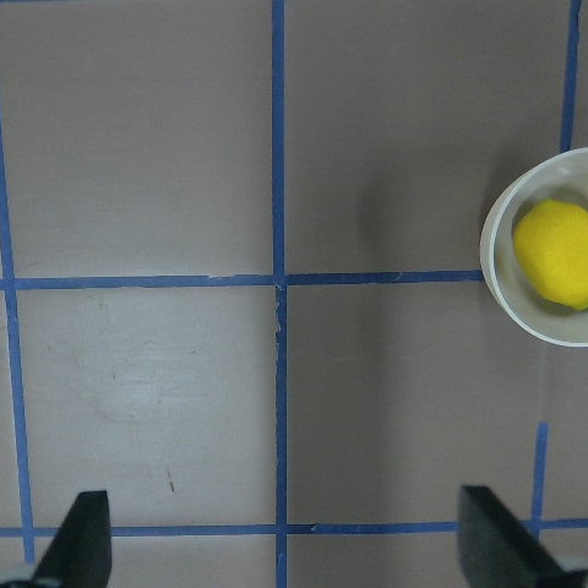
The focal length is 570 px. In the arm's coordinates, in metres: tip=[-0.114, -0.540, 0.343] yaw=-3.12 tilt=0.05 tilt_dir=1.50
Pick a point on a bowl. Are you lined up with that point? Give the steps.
Bowl: pixel (576, 173)
Going straight down, the gripper lands at: (252, 300)
Error right in the picture ~ 0.264 m
Error up in the picture ~ 0.107 m
Picture right, in the arm's axes = (cos(yaw), sin(yaw)) = (cos(-3.12), sin(-3.12)) = (-1.000, -0.022)
Picture up, in the arm's axes = (-sin(yaw), cos(yaw)) = (0.022, -1.000)
Move = error right * picture right + error up * picture up = 0.264 * (-1.000, -0.022) + 0.107 * (0.022, -1.000) = (-0.262, -0.113) m
New position = tip + move = (-0.114, -0.540) + (-0.262, -0.113) = (-0.376, -0.653) m
Distance to move = sqrt((-0.262)**2 + (-0.113)**2) = 0.285 m
Lined up (within 0.02 m)? 0.285 >= 0.02, so no
